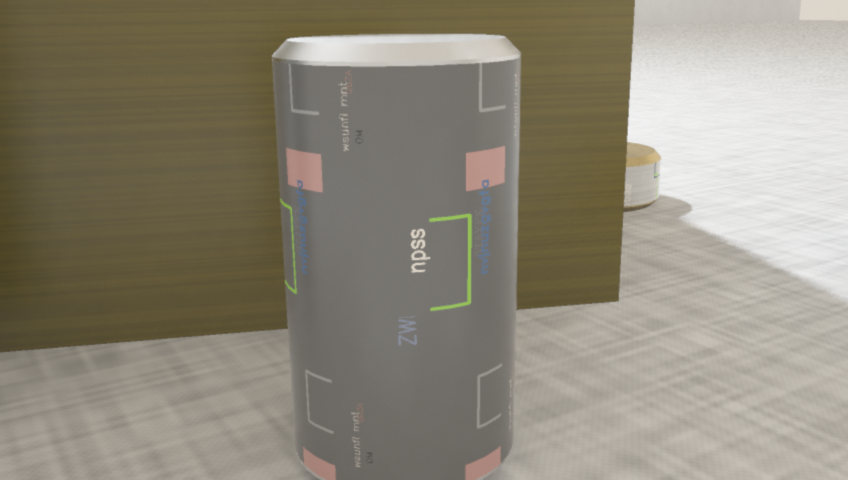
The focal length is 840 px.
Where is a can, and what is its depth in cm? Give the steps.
Position in the image: (400, 251)
Edges: (284, 257), (516, 257)
Apparent span = 516 - 284 = 232 px
True span ≈ 6.2 cm
Distance from the camera = focal length · true span / apparent span = 840 · 6.2 / 232 = 22.4 cm
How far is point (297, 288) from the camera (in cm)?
22.3
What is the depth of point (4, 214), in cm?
31.9
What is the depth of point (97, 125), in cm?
31.7
